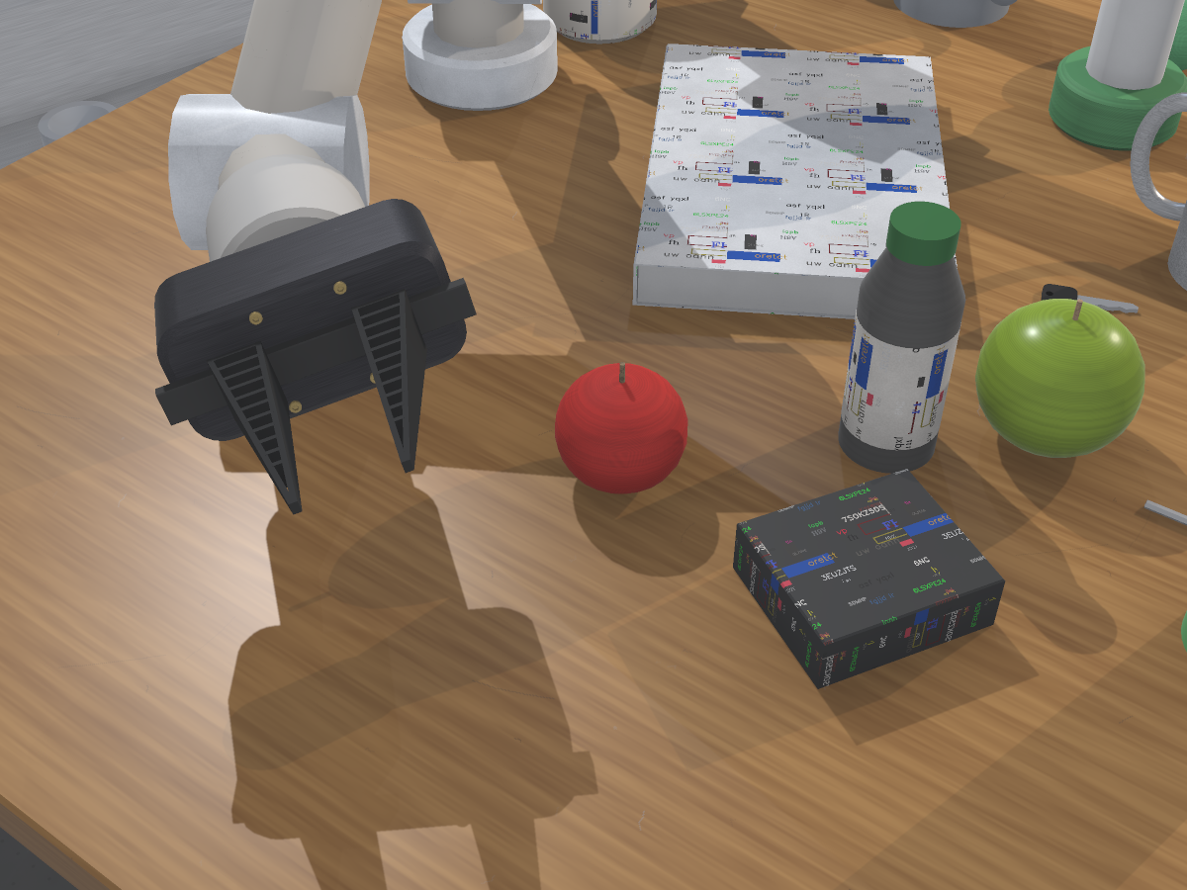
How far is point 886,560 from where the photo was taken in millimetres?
622

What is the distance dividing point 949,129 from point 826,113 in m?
0.09

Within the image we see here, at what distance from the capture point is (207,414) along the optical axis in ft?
1.92

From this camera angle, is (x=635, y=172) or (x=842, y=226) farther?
(x=635, y=172)

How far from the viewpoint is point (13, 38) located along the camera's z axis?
1.88m

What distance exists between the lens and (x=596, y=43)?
1.02 m

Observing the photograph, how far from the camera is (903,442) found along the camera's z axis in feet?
2.26

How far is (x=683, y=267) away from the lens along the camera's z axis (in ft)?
2.56

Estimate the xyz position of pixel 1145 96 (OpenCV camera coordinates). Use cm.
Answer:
(33.4, -21.1, 89.9)

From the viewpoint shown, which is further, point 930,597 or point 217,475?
point 217,475

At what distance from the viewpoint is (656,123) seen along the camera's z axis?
893 mm

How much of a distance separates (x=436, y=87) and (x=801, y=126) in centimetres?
23.5

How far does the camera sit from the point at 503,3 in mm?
929

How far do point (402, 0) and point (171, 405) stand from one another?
23.09 inches

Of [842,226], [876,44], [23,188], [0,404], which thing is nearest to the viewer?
[0,404]

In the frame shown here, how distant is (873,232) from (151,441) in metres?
0.39

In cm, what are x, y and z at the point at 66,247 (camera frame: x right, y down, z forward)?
(-29.8, -11.2, 84.2)

